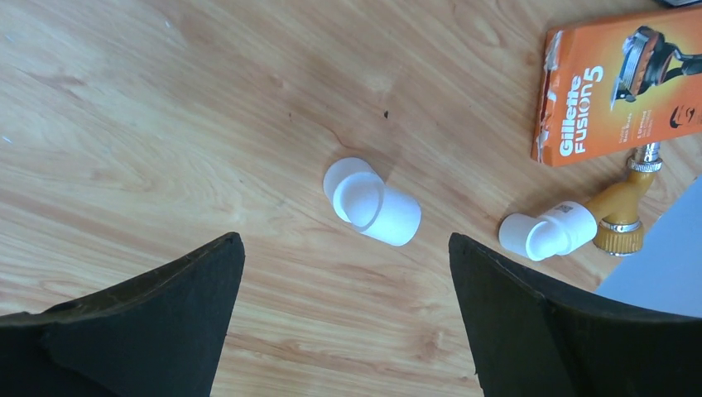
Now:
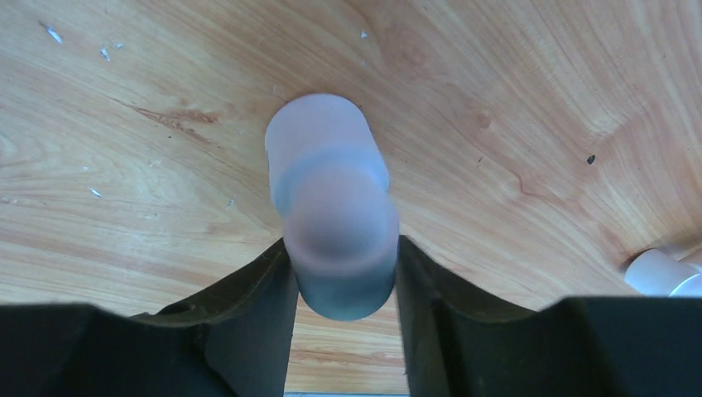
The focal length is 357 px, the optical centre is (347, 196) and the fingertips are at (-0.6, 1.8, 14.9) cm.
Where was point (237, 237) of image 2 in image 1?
[117, 184]
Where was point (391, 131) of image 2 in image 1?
[209, 90]
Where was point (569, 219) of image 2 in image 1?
[406, 175]
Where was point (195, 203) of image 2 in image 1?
[79, 150]
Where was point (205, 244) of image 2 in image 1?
[93, 190]
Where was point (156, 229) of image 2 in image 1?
[53, 173]
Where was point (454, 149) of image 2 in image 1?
[263, 105]
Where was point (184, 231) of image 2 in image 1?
[74, 176]
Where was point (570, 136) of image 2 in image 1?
[356, 94]
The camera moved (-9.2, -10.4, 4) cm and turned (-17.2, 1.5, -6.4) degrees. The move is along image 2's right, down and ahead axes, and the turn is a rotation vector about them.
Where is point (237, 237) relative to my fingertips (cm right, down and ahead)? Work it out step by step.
In image 1: (117, 184)
Lens distortion: small
With the camera's turn undone = (117, 184) rotated by (17.2, -1.5, 6.4) degrees = (96, 42)
Disparity in y = 42 - 237 = -195 px
Pixels from centre = 42 - 196 = -154 px
Depth = (focal length * move down - pixels from centre * move ahead) / disparity = (357 * (-10.4) - (-154) * 4) / (-195) = (-3712.8 - (-616)) / (-195) = -3096.8 / (-195) = 15.9 cm
Right of the camera = (x - centre x) * depth / focal length = (237 - 347) * 15.9 / 357 = -4.9 cm
Down from the camera = (y - centre y) * depth / focal length = (237 - 196) * 15.9 / 357 = 1.8 cm
From the fingertips = (right, down, depth) - fingertips = (-4.9, 1.8, 15.9) - (-0.6, 1.8, 14.9) = (-4.3, 0.0, 1.0) cm
Would the fingertips close on that exact spot? maybe
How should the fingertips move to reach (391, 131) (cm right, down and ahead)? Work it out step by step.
In image 1: (209, 90)
Lens distortion: small
With the camera's turn undone = (209, 90) rotated by (17.2, -1.5, 6.4) degrees = (196, -64)
Disparity in x = 196 - 391 = -195 px
Pixels from centre = 196 - 347 = -151 px
Depth = (focal length * move right - pixels from centre * move ahead) / disparity = (357 * (-9.2) - (-151) * 4) / (-195) = (-3284.4 - (-604)) / (-195) = -2680.4 / (-195) = 13.7 cm
Right of the camera = (x - centre x) * depth / focal length = (391 - 347) * 13.7 / 357 = 1.7 cm
Down from the camera = (y - centre y) * depth / focal length = (131 - 196) * 13.7 / 357 = -2.5 cm
From the fingertips = (right, down, depth) - fingertips = (1.7, -2.5, 13.7) - (-0.6, 1.8, 14.9) = (2.3, -4.3, -1.2) cm
Would the fingertips close on that exact spot? no
